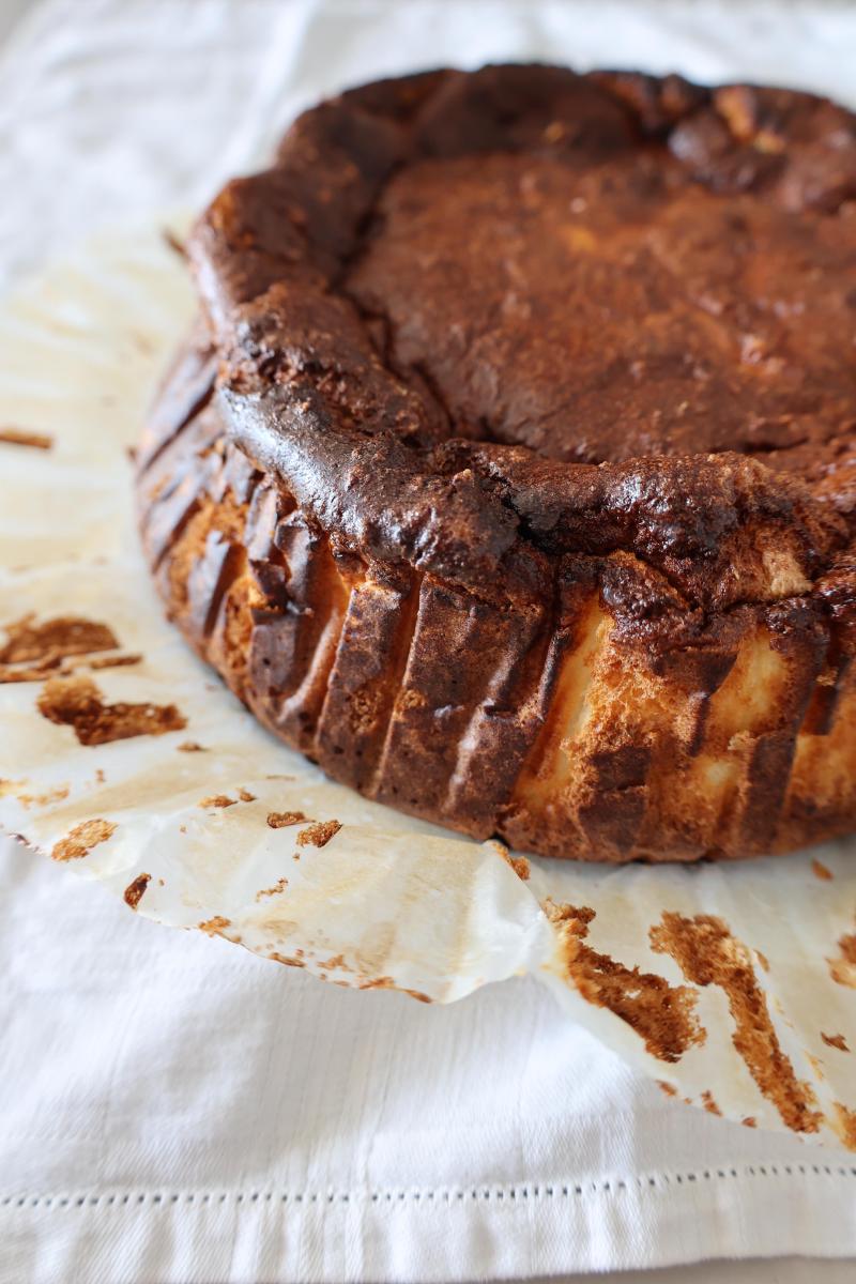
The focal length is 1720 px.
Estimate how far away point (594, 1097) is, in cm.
31.7
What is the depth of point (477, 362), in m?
0.373
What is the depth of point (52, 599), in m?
0.404
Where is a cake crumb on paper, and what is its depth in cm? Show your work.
Position in the image: (745, 1008)
Edge pixels: (668, 911), (814, 1131)
Size in the image = √((814 − 668)² + (1131 − 911)²) = 264 px
True size ≈ 5.0 cm
Depth = focal length × true size ÷ size in the image = 1720 × 5.0 ÷ 264 = 32.6 cm
